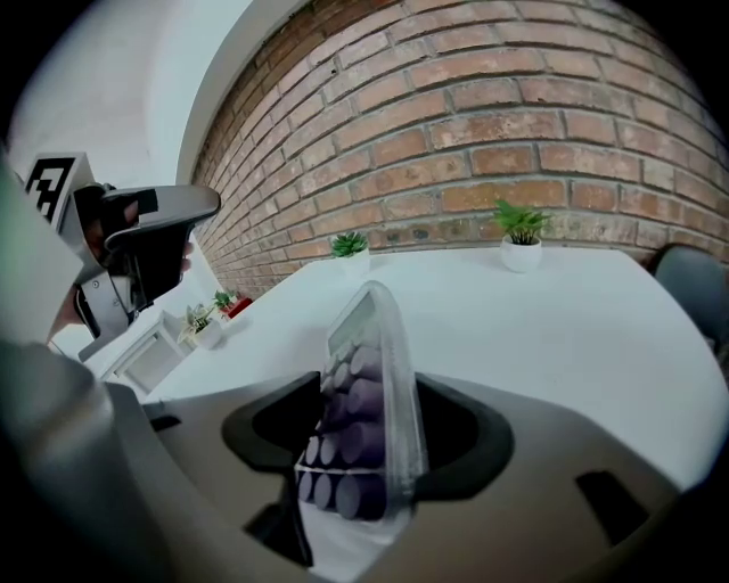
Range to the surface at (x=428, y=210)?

~30.2 cm

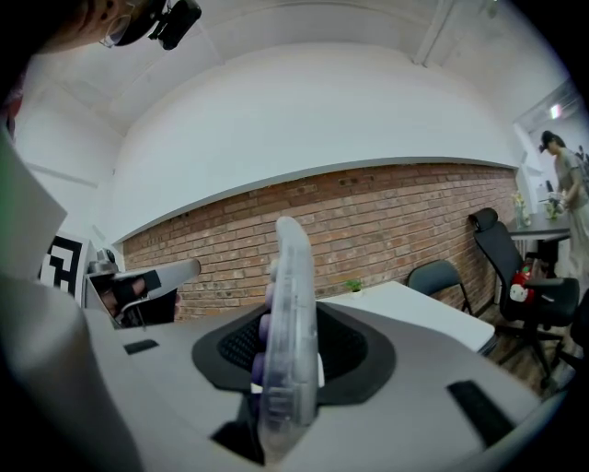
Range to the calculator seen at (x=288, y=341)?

~6.7 cm

